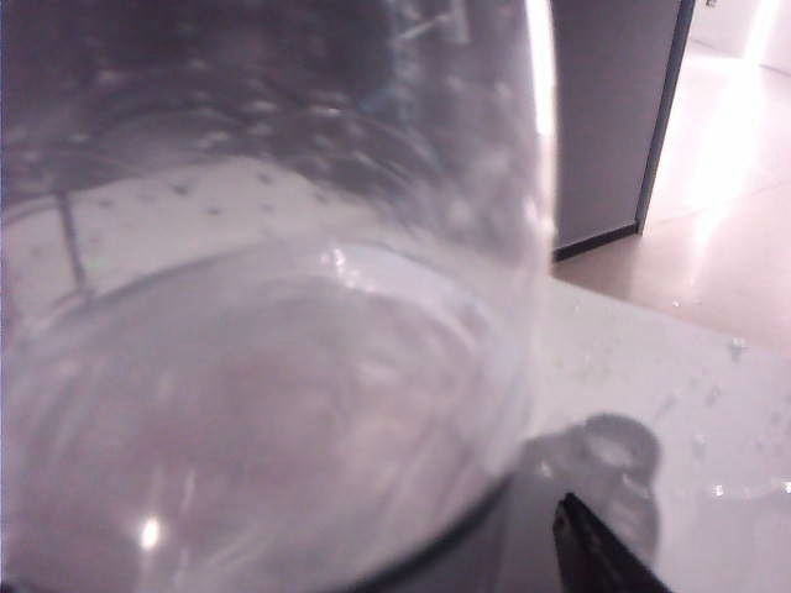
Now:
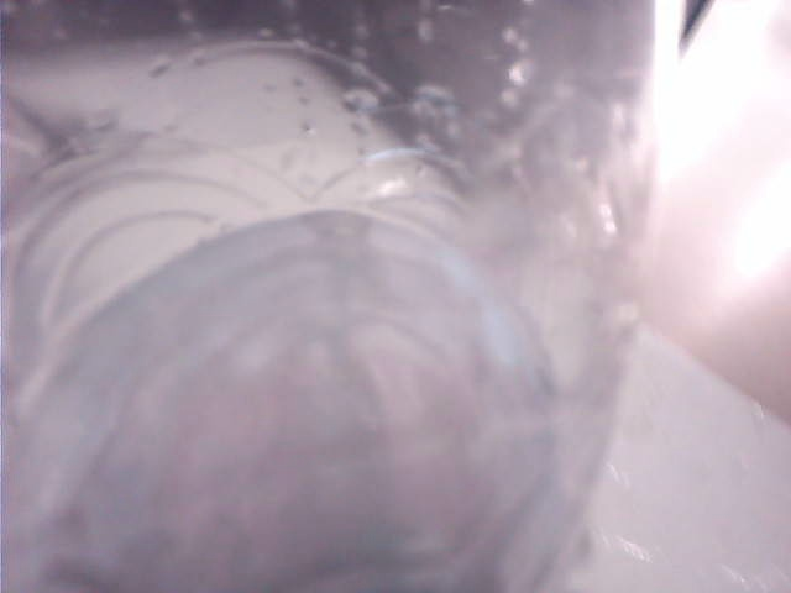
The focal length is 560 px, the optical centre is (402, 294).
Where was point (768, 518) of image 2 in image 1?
[771, 439]
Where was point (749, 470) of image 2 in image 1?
[743, 399]
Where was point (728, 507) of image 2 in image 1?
[719, 435]
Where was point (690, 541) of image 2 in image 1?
[674, 470]
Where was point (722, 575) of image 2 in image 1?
[717, 497]
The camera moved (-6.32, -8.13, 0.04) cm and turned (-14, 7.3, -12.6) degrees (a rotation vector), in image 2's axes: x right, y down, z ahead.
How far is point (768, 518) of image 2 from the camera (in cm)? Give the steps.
Match in image 1: (771, 439)
Lens distortion: small
Without the rotation = (771, 439) rotated by (14, -7.3, 12.6) degrees = (642, 356)
Parallax in y = 356 − 518 = -162 px
Pixels from centre = 356 − 294 = 62 px
Depth = (focal length × move down − pixels from centre × move ahead) / parallax = (560 × (-8.13) − 62 × 0.04) / (-162) = (-4552.8 − 2.48) / (-162) = -4555.28 / (-162) = 28.1 cm
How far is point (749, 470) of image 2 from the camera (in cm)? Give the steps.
Match in image 1: (743, 399)
Lens distortion: small
Without the rotation = (743, 399) rotated by (14, -7.3, 12.6) degrees = (631, 318)
Parallax in y = 318 − 470 = -152 px
Pixels from centre = 318 − 294 = 24 px
Depth = (focal length × move down − pixels from centre × move ahead) / parallax = (560 × (-8.13) − 24 × 0.04) / (-152) = (-4552.8 − 0.96) / (-152) = -4553.76 / (-152) = 30.0 cm
